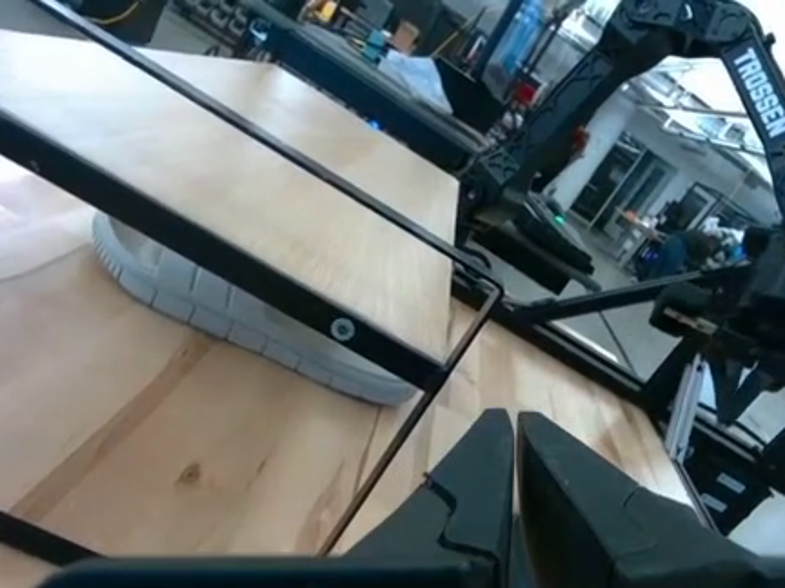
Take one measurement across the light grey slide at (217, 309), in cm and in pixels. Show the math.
True span ≈ 19.0 cm
Opposite edges: (93, 240), (386, 404)
Span in pixels = √((386 − 93)² + (404 − 240)²) = 336 px
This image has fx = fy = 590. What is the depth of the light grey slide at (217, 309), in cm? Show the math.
Distance = focal length × true span / span in pixels = 590 × 19.0 / 336 = 33.4 cm
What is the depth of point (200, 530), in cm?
22.9
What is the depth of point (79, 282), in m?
0.29
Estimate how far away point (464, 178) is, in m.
0.71
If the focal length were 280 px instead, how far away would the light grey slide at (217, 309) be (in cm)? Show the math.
Distance = focal length × true span / span in pixels = 280 × 19.0 / 336 = 15.8 cm
